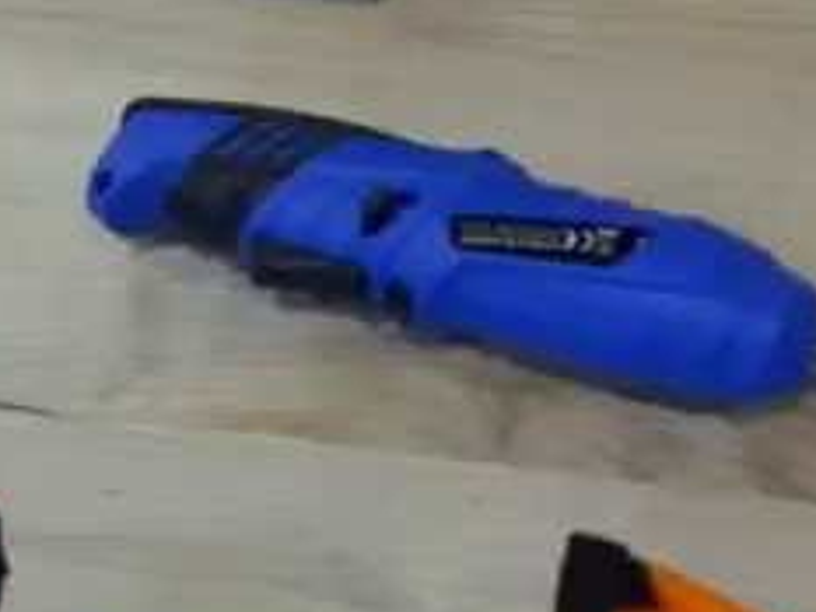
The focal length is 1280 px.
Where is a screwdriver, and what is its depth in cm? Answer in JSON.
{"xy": [397, 229], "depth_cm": 33.9}
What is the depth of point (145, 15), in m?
0.42
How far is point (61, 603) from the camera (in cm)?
36.8
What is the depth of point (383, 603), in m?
0.35
